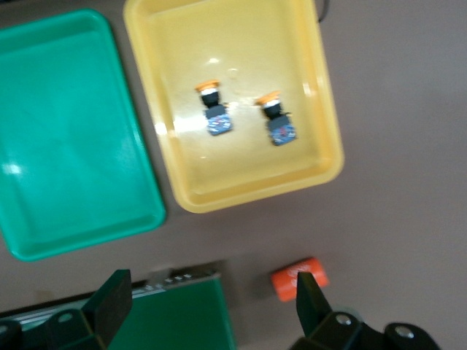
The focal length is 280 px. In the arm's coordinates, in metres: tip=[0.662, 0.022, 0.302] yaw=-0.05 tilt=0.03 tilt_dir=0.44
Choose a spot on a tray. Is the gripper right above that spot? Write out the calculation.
Tray: pixel (78, 189)
Going straight down, the gripper lands at: (221, 196)
Gap right in the image: about -0.232 m
Gap up in the image: about 0.013 m
Image right, in the arm's axes = (cos(yaw), sin(yaw)) = (cos(-0.05), sin(-0.05)) = (0.999, -0.050)
Image up, in the arm's axes = (-sin(yaw), cos(yaw)) = (0.050, 0.999)
Move = gap right * image right + gap up * image up = -0.232 * (0.999, -0.050) + 0.013 * (0.050, 0.999) = (-0.231, 0.025) m
New position = tip + move = (0.662, 0.022) + (-0.231, 0.025) = (0.431, 0.047) m
Distance to move = sqrt((-0.231)^2 + 0.025^2) = 0.232 m
Lined up (within 0.02 m)? 0.232 >= 0.02, so no
